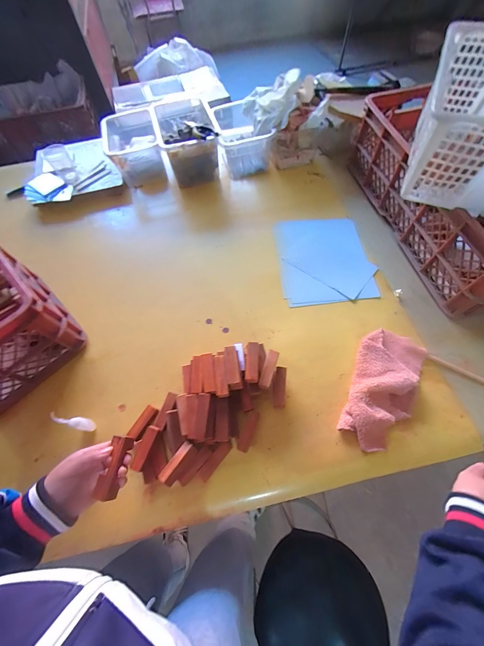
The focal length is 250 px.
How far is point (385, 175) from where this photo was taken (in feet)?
2.350

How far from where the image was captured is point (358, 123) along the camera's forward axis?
784mm

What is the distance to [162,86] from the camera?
1423mm

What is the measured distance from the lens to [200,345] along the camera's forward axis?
24.07 inches

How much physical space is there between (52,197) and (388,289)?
1.019m

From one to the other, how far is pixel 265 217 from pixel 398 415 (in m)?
0.635

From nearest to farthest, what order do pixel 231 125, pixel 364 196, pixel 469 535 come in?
1. pixel 469 535
2. pixel 364 196
3. pixel 231 125

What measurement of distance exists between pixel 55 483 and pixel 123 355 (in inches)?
12.43

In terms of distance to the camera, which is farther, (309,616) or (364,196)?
(364,196)

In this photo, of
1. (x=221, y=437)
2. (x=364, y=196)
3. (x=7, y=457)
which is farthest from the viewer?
(x=364, y=196)

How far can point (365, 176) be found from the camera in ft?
2.576

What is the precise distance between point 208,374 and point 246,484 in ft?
0.729

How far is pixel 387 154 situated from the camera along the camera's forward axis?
0.690 m

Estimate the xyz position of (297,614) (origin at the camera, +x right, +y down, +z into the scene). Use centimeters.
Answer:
(12.2, 64.1, 55.7)

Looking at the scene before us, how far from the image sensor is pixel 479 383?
54.2 cm

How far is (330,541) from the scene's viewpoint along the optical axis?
2.073 feet

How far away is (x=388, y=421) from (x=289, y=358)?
8.73 inches

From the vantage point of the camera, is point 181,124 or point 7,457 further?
point 181,124

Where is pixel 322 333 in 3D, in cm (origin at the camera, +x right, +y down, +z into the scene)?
(19.3, 2.5, 60.7)

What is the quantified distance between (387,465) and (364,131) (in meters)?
0.892

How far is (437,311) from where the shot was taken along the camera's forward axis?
24.32 inches

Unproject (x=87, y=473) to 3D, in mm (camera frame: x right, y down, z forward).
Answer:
(-208, 202, 342)
